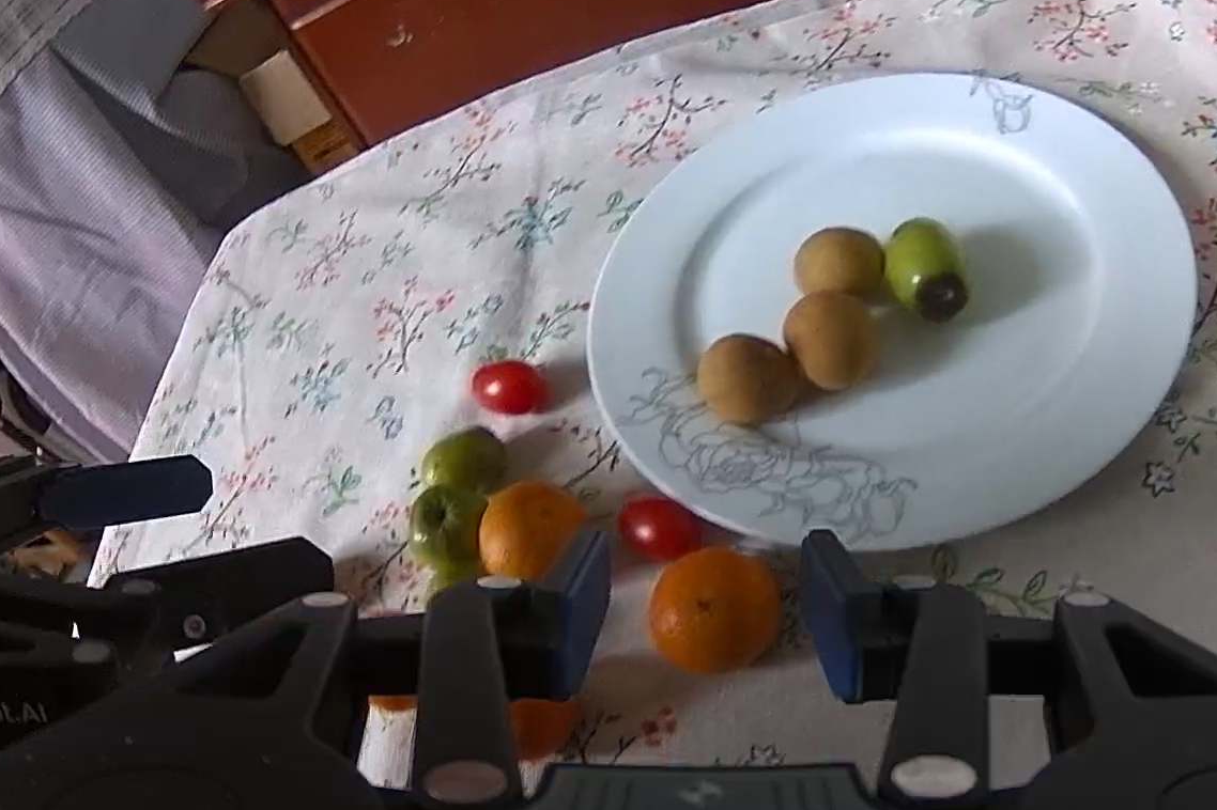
(1) Along a one-metre shelf, which could you line up more of, end to end: the brown fruit at x=830, y=329 or the white plate at x=990, y=410?
A. the brown fruit B. the white plate
Solution: A
(2) If a robot misplaced the brown fruit at x=830, y=329 onto the bigger orange at x=527, y=527's location, which direction in the image fixes it, right or left?
A. right B. left
Solution: A
(3) A list of the two items meant to run from right to left was accidentally written left to right. Which item heads that mistaken list, the brown fruit at x=830, y=329 or the bigger orange at x=527, y=527?
A. the bigger orange B. the brown fruit
Solution: A
(4) If the left and right halves of the photo were swapped, would the part of the white plate at x=990, y=410 end up in the left half?
A. yes B. no
Solution: A
